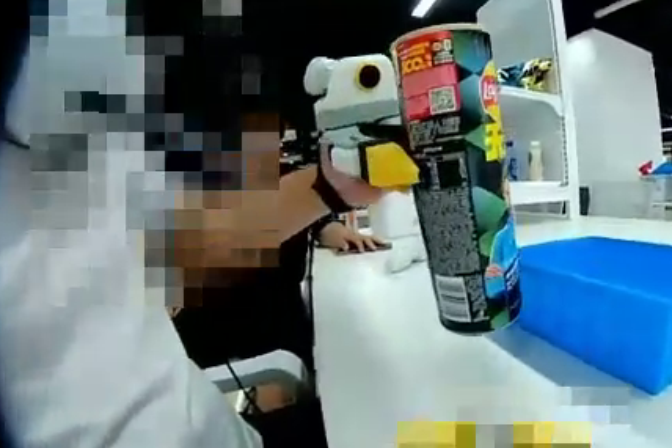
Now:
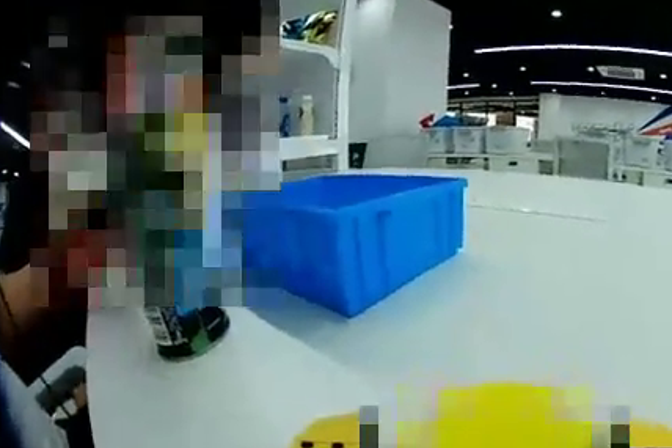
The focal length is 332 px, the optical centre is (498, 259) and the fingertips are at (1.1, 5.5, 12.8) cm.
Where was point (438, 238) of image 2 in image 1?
out of view
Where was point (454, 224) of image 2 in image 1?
out of view
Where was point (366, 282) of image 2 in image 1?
out of view
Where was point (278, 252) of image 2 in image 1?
[569, 318]
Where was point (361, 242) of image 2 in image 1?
out of view
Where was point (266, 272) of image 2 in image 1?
[546, 332]
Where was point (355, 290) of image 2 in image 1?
[666, 371]
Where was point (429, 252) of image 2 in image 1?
out of view
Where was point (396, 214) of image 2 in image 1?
out of view
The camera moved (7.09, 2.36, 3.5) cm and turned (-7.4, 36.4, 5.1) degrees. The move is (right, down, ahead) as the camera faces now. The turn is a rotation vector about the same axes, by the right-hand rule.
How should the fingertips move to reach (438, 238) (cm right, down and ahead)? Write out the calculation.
Match in image 1: out of view, so can't triangulate
Depth: about 28.8 cm
Right of the camera = (x - centre x) * depth / focal length = (438 - 498) * 28.8 / 332 = -5.2 cm
Down from the camera = (y - centre y) * depth / focal length = (238 - 259) * 28.8 / 332 = -1.8 cm
Offset = (right, down, depth) - fingertips = (-5.2, -1.8, 28.8) - (1.1, 5.5, 12.8) = (-6.3, -7.3, 16.0) cm
Would closing now pinch that exact spot? no
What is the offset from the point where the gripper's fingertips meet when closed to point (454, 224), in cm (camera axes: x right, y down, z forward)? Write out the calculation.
Match in image 1: out of view, so can't triangulate
Depth: about 30.7 cm
Right of the camera = (x - centre x) * depth / focal length = (454 - 498) * 30.7 / 332 = -4.1 cm
Down from the camera = (y - centre y) * depth / focal length = (224 - 259) * 30.7 / 332 = -3.2 cm
Offset = (right, down, depth) - fingertips = (-4.1, -3.2, 30.7) - (1.1, 5.5, 12.8) = (-5.2, -8.7, 17.9) cm
Would closing now pinch that exact spot? no
